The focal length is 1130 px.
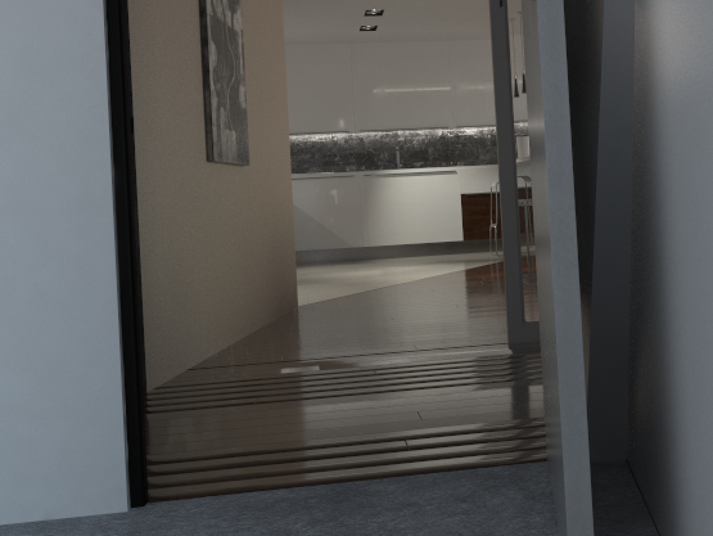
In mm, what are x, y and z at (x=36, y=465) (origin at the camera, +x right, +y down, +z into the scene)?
(-658, 408, 2547)

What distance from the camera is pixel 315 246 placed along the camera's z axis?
1283 centimetres

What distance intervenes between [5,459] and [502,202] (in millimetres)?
2683

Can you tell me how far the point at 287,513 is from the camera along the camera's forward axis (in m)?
2.42

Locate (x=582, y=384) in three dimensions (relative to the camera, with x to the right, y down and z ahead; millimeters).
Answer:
(340, 178, 1698)

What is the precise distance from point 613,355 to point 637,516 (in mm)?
376

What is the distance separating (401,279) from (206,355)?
14.2ft

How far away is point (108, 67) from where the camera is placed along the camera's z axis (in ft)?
8.34

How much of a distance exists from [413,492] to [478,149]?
11298mm

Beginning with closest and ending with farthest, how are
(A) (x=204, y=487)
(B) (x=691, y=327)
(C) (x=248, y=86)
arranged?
(B) (x=691, y=327), (A) (x=204, y=487), (C) (x=248, y=86)

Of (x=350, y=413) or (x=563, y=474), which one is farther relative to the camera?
(x=350, y=413)

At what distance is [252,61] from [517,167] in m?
2.07

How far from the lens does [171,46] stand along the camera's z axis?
4.70m

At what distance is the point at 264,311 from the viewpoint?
20.7ft

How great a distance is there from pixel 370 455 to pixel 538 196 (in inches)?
40.1

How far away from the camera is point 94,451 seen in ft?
8.37

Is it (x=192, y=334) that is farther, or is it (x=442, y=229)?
(x=442, y=229)

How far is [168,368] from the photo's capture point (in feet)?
14.8

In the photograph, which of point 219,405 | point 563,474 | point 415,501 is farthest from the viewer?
point 219,405

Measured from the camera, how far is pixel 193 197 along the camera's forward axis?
4.95m

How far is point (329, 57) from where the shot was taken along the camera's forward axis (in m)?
13.1

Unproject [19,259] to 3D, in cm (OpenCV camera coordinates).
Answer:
(-70, -2, 252)

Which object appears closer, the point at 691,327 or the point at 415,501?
the point at 691,327
